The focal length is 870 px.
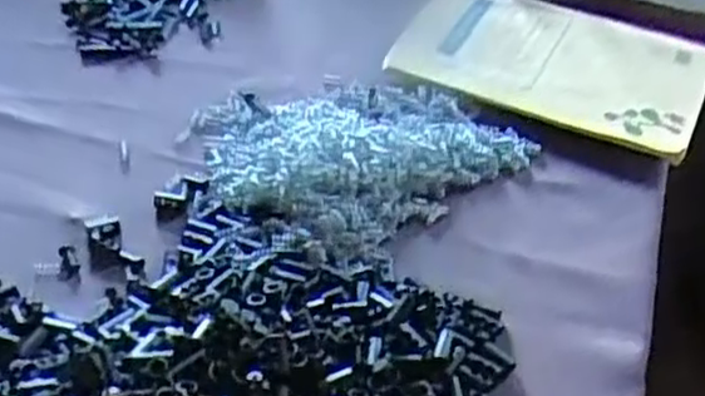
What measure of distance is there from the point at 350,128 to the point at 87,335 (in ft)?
0.65

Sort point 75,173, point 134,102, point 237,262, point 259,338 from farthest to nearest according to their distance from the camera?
point 134,102 > point 75,173 > point 237,262 > point 259,338

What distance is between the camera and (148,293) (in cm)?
45.6

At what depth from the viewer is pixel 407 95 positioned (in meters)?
0.59

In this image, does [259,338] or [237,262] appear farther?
[237,262]

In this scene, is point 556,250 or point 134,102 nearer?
point 556,250

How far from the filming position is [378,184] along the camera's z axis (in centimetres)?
51.5

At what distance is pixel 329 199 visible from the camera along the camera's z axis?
0.50m

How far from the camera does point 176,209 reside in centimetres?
51.4

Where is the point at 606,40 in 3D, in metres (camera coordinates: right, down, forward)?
(0.186, -0.115, 0.635)

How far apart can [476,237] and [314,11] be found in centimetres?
32.4

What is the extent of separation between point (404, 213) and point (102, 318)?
178mm

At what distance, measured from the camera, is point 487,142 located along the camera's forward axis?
55.3 centimetres

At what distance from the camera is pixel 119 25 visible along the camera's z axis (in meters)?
0.64

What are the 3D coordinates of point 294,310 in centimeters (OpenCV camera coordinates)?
(-2.9, 5.6, 43.8)

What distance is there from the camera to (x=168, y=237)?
503 mm

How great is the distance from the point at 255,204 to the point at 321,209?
0.131 ft

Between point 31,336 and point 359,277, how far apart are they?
0.551 feet

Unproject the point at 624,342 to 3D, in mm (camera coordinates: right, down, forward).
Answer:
(145, 77, 456)

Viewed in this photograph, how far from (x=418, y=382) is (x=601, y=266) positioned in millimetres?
145

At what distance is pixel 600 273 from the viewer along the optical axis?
1.608 ft

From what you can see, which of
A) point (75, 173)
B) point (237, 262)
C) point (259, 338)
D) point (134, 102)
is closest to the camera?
point (259, 338)

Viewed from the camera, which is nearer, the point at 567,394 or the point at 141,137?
the point at 567,394
